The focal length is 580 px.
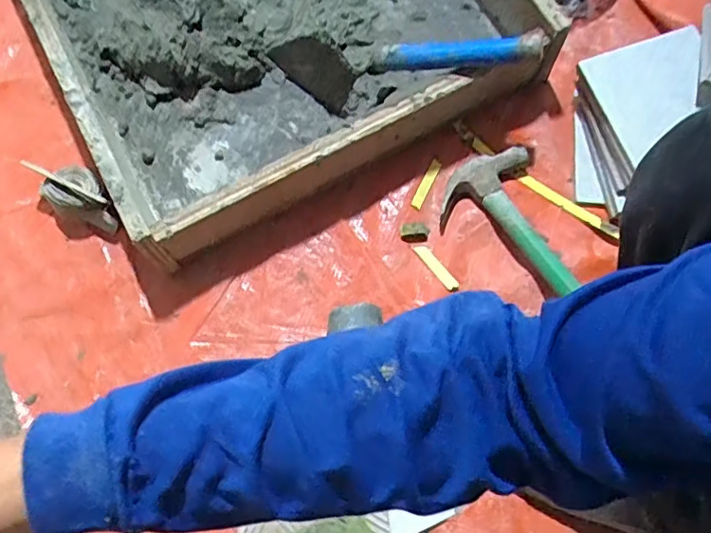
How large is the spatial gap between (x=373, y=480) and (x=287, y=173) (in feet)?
1.32

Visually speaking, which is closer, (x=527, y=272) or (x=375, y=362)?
(x=375, y=362)

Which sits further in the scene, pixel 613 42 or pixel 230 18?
pixel 613 42

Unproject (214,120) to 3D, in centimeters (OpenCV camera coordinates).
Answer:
(-16.8, -17.4, 69.5)

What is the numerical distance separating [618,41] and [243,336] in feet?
2.06

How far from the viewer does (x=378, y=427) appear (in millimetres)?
254

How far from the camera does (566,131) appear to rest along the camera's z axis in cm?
69.8

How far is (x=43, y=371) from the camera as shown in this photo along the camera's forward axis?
631 millimetres

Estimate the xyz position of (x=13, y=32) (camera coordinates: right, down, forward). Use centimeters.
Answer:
(-44.6, -30.5, 75.9)

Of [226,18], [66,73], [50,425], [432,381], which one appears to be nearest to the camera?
[50,425]

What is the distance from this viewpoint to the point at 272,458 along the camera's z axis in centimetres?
24.2

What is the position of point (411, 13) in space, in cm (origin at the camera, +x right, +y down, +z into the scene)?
(7.0, -31.5, 72.7)

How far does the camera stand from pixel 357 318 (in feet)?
1.88

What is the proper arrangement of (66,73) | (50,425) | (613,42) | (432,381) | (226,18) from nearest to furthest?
(50,425) → (432,381) → (66,73) → (226,18) → (613,42)

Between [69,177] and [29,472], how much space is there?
0.53 metres

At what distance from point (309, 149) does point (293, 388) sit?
0.39 m

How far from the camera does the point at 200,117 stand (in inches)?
27.39

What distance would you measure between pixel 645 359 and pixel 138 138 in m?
0.62

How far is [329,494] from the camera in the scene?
0.26 meters

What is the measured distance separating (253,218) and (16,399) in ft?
1.04

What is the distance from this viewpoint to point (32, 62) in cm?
74.2

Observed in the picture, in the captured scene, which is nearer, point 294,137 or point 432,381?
point 432,381

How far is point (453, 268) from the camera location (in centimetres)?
65.9
